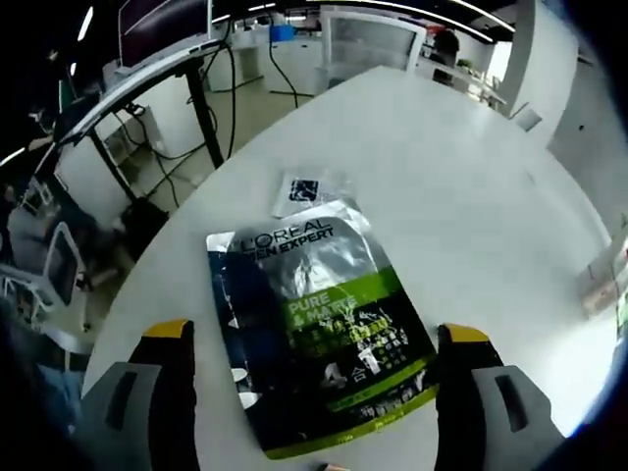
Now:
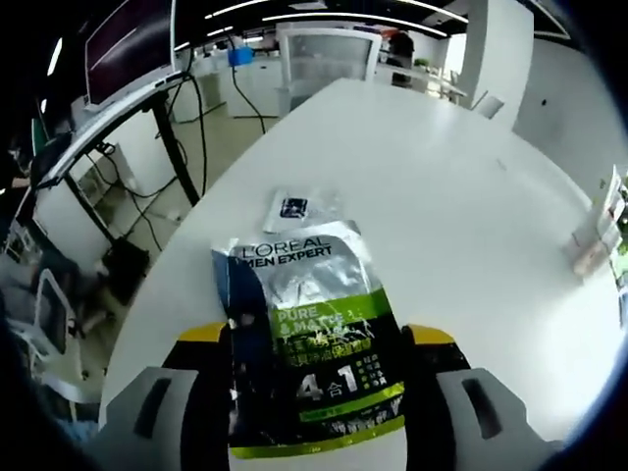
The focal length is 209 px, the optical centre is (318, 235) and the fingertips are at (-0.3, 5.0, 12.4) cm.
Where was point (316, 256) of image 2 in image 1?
[318, 240]
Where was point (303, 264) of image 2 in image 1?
[307, 249]
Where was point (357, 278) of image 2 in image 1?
[364, 257]
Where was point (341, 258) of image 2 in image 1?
[345, 239]
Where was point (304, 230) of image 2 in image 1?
[304, 213]
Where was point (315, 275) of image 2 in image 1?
[321, 259]
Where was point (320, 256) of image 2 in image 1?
[322, 239]
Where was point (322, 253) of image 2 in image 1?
[324, 236]
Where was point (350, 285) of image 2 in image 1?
[358, 265]
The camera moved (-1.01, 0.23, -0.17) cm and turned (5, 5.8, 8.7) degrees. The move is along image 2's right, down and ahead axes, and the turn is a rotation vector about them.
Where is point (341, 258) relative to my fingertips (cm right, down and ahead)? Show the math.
Same point in image 1: (345, 239)
Lens distortion: small
Without the rotation = (345, 239) rotated by (-5, -5.8, -8.7) degrees = (326, 255)
Parallax in x = 326 − 341 = -15 px
Pixels from centre = 326 − 318 = 8 px
Depth = (focal length × move right − pixels from centre × move ahead) ÷ parallax = (209 × (-1.01) − 8 × (-0.17)) ÷ (-15) = (-211.09 − (-1.36)) ÷ (-15) = -209.73 ÷ (-15) = 14.0 cm
Right of the camera = (x − centre x) × depth ÷ focal length = (341 − 318) × 14.0 ÷ 209 = 1.5 cm
Down from the camera = (y − centre y) × depth ÷ focal length = (258 − 235) × 14.0 ÷ 209 = 1.5 cm
From the fingertips = (right, down, depth) − fingertips = (1.5, 1.5, 14.0) − (-0.3, 5.0, 12.4) = (1.8, -3.5, 1.6) cm
Between the fingers? no
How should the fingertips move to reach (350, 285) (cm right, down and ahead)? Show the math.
Same point in image 1: (358, 265)
Lens distortion: small
Without the rotation = (358, 265) rotated by (-5, -5.8, -8.7) degrees = (342, 278)
Parallax in x = 342 − 350 = -8 px, too small to triangulate
Depth by eye ≈ 13.3 cm
Right of the camera = (x − centre x) × depth ÷ focal length = (350 − 318) × 13.3 ÷ 209 = 2.0 cm
Down from the camera = (y − centre y) × depth ÷ focal length = (285 − 235) × 13.3 ÷ 209 = 3.2 cm
From the fingertips = (right, down, depth) − fingertips = (2.0, 3.2, 13.3) − (-0.3, 5.0, 12.4) = (2.3, -1.8, 0.9) cm
Between the fingers? maybe
